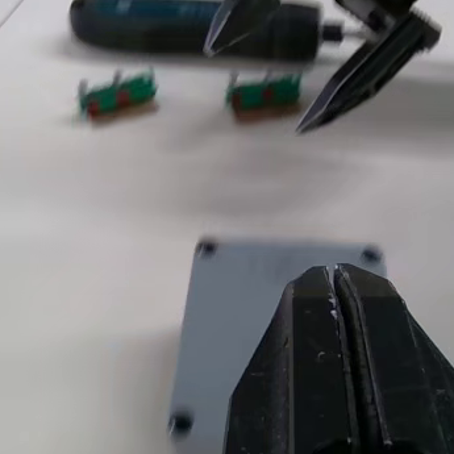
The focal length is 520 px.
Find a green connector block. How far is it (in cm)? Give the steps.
Location: (133, 91)
Endpoints: (79, 102), (155, 84)
Apparent size = √((155 − 79)² + (102 − 84)²) = 78 px
Actual size ≈ 4.7 cm
Depth = focal length × actual size ÷ apparent size = 520 × 4.7 ÷ 78 = 31.3 cm
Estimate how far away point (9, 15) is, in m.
0.40
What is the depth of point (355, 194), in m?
0.29
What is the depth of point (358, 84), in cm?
26.2
